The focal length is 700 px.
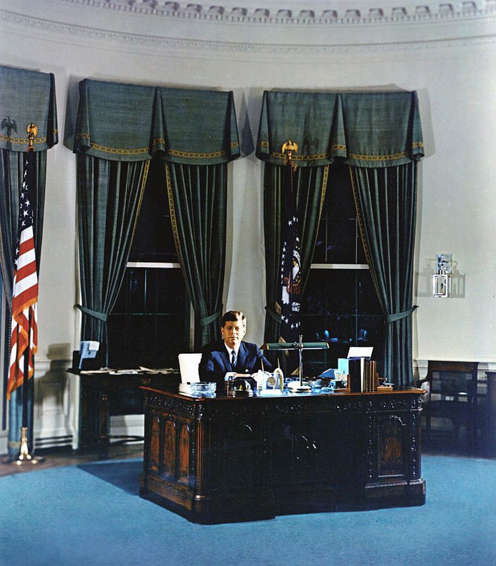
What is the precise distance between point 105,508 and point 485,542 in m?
2.63

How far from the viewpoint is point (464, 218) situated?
769 centimetres

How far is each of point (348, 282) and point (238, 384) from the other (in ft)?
10.5

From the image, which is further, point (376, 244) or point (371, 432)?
point (376, 244)

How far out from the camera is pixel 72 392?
23.6 feet

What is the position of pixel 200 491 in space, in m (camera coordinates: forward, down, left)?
(4.77, 1.43, 0.32)

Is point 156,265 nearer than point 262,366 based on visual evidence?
No

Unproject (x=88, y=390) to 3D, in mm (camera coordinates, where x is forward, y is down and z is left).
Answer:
(6805, 1051, 1557)

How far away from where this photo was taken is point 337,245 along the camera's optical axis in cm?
803

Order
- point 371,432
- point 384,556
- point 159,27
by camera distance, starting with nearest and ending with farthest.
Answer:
point 384,556
point 371,432
point 159,27

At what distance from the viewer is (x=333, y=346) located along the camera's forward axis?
26.3 feet

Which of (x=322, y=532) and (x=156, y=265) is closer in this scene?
(x=322, y=532)

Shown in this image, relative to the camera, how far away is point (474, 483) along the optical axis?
581 cm

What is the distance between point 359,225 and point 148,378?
2921mm

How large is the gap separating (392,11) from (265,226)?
2705 millimetres

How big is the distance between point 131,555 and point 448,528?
2.11m

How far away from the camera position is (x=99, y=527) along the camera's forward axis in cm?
463

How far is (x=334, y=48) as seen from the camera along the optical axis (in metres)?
7.79

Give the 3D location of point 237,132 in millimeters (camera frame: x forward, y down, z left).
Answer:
(7656, -1657, 116)

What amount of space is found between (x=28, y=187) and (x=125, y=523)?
3214 mm

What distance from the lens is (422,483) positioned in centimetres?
523

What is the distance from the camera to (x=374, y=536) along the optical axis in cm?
452

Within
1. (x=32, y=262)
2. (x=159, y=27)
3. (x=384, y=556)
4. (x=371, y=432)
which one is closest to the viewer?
(x=384, y=556)
